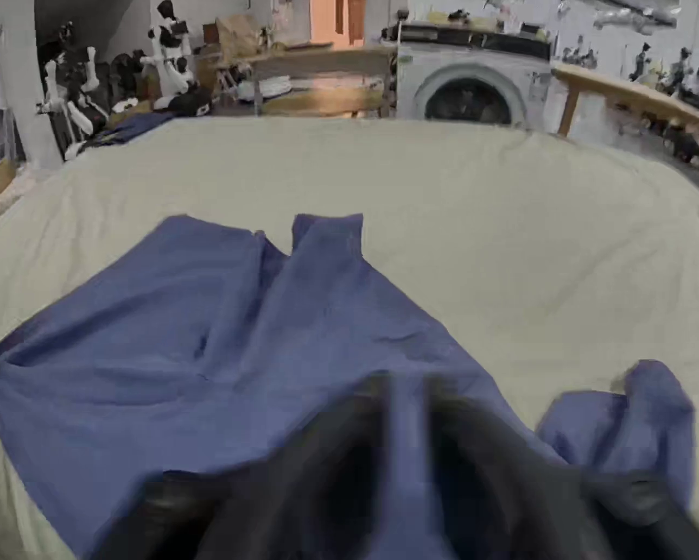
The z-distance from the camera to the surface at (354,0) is 424.7 centimetres.
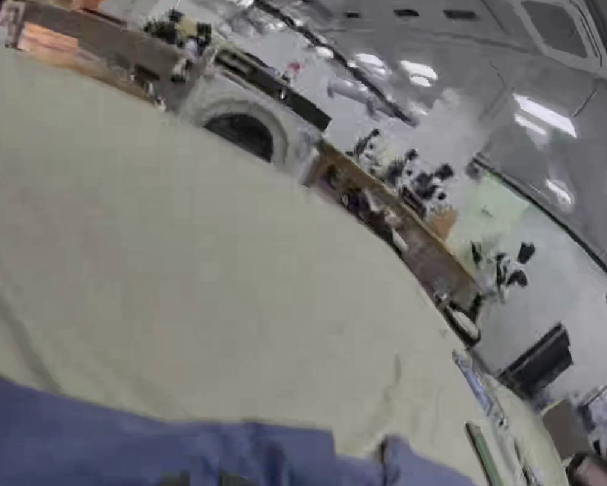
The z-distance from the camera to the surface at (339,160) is 162.3 centimetres.
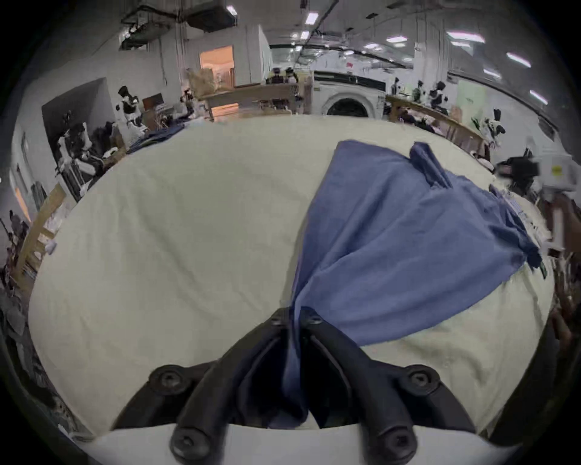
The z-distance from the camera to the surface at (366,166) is 28.5 centimetres.
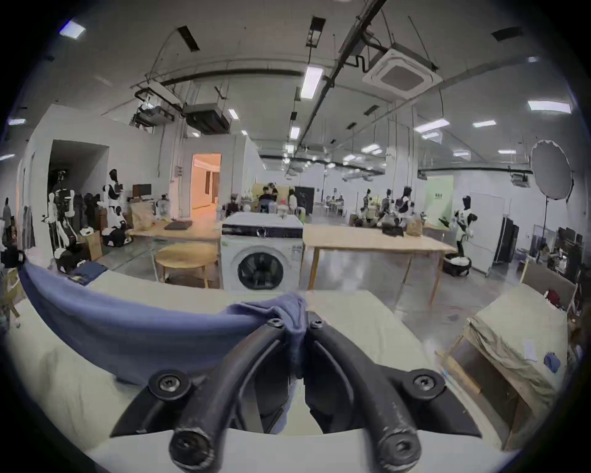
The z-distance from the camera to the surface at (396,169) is 516.0 centimetres.
